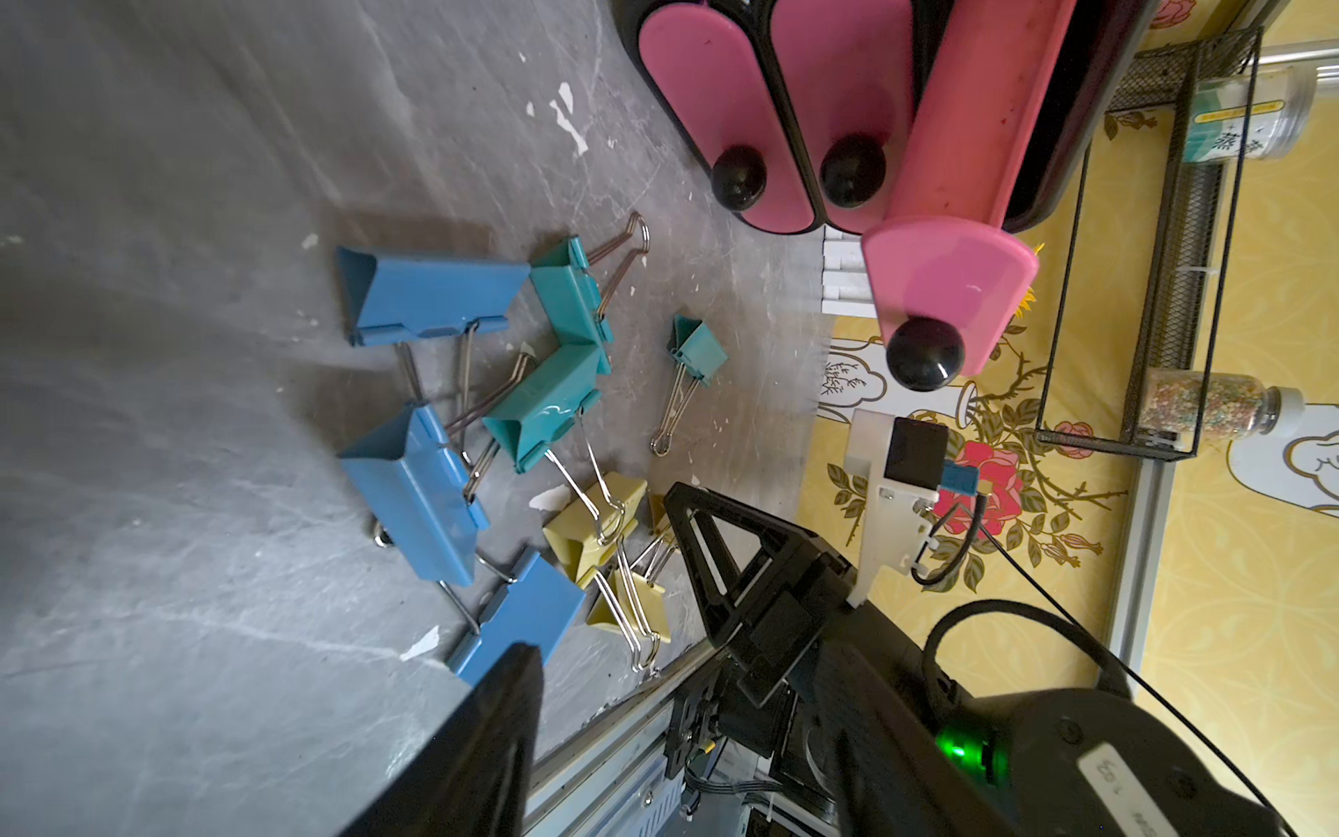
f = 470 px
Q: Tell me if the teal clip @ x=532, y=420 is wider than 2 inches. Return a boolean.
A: False
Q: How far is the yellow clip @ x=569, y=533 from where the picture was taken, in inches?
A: About 8.4 inches.
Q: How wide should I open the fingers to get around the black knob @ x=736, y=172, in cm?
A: About 2.9 centimeters.
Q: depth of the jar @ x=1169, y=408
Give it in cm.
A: About 49.0 centimeters.
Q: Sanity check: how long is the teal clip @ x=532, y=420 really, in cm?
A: About 5.3 centimeters.
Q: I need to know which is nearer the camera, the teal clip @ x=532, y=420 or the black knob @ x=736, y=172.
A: The teal clip.
